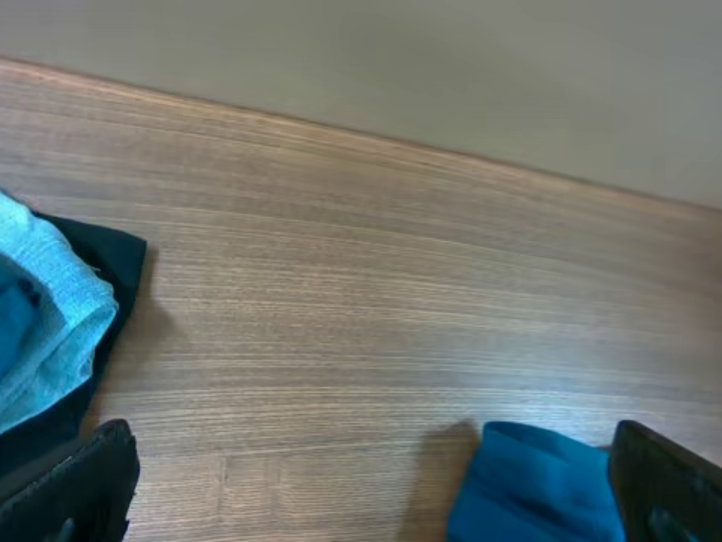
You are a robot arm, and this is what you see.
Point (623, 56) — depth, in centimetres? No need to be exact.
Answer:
It's about 36 cm away.
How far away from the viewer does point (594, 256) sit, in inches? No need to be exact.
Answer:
Maybe 20 in.
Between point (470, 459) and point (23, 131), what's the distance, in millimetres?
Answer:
It's about 427 mm.
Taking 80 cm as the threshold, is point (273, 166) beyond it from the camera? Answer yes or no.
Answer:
no
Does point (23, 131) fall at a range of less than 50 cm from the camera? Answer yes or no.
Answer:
yes
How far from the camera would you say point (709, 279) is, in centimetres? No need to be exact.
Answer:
Point (709, 279) sits about 56 cm away.
